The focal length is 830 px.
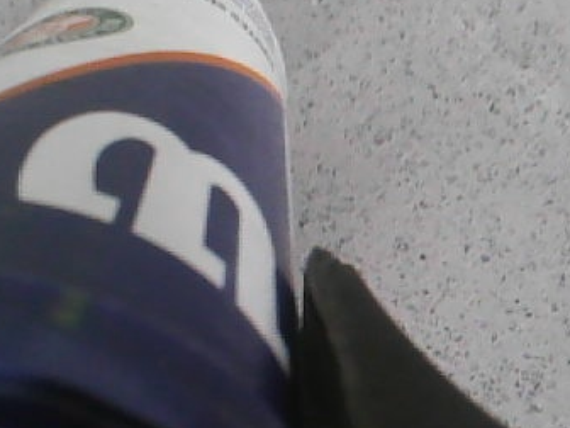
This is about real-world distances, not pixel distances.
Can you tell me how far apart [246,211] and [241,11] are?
9.3 centimetres

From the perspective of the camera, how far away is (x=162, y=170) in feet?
0.339

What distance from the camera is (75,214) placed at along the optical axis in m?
0.090

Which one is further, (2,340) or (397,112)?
(397,112)

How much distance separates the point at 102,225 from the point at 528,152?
0.821ft

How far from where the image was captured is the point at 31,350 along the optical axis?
75 millimetres

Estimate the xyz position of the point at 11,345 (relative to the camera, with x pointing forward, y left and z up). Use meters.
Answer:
(0.075, 0.024, -0.011)

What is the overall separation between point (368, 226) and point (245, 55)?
0.152 m

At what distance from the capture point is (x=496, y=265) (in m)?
0.308

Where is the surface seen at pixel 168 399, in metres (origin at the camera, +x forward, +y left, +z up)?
(0.078, 0.011, -0.017)

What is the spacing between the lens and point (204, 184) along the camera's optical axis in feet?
0.351

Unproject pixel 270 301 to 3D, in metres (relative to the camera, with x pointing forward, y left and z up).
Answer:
(0.103, 0.002, -0.011)

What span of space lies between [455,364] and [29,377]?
0.246 metres

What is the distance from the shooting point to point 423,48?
0.310 metres

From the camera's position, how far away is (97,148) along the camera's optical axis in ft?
0.333

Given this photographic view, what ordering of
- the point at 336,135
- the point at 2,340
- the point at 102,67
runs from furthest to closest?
the point at 336,135 → the point at 102,67 → the point at 2,340

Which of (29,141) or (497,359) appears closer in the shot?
(29,141)

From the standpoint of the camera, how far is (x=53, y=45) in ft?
0.423

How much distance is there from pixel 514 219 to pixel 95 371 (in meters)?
0.255

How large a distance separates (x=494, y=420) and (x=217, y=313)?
30 mm

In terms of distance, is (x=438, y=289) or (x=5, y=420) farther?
(x=438, y=289)

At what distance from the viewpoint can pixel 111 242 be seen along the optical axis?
88 mm

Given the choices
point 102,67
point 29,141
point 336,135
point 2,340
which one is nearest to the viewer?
point 2,340
